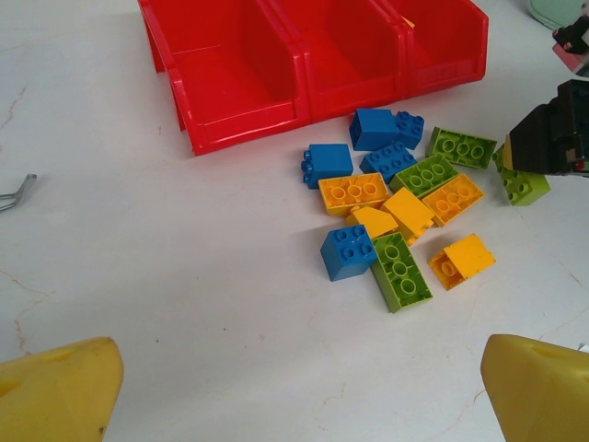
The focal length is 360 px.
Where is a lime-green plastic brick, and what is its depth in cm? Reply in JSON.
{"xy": [403, 287], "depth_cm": 30.6}
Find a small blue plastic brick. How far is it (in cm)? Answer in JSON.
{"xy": [348, 253], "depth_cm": 28.7}
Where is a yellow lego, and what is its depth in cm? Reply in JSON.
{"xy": [463, 260], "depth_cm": 30.9}
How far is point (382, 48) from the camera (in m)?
0.39
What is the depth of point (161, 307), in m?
0.28
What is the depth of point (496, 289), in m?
0.33
